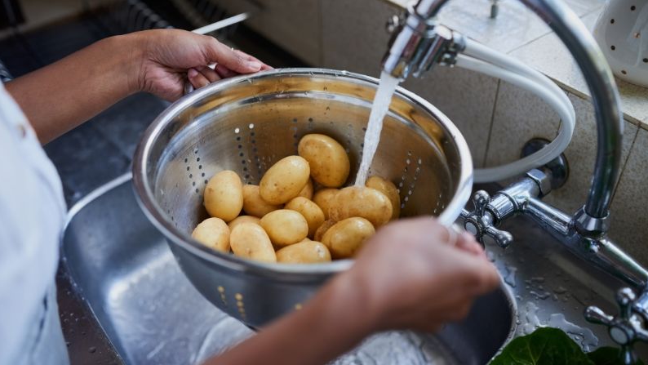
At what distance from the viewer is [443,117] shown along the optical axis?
0.55 metres

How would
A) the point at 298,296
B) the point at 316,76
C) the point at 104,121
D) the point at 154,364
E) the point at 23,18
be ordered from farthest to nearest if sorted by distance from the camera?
the point at 23,18, the point at 104,121, the point at 154,364, the point at 316,76, the point at 298,296

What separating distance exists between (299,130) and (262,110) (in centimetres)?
5

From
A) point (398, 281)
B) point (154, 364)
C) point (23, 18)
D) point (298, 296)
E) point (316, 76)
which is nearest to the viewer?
point (398, 281)

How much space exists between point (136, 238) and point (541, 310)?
2.06 ft

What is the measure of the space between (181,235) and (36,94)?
365 mm

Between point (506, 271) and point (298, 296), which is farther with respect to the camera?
point (506, 271)

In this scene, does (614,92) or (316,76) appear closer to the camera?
(614,92)

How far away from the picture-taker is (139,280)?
0.90 m

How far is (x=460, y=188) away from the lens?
19.1 inches

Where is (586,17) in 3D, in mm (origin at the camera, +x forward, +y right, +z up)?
(849, 393, 247)

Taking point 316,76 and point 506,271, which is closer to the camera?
point 316,76

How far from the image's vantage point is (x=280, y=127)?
663 mm

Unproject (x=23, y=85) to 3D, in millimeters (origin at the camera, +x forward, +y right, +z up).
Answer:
(684, -364, 117)

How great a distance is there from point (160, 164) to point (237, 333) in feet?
1.22

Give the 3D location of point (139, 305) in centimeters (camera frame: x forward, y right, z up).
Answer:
(87, -28, -19)

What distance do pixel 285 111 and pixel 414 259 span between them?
0.33 m

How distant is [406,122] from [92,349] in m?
0.47

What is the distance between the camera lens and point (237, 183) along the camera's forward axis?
0.64 m

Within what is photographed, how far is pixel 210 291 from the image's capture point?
49 centimetres

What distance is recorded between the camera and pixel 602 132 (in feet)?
1.63

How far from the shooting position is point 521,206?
0.66 m

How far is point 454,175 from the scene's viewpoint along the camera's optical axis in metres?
0.52
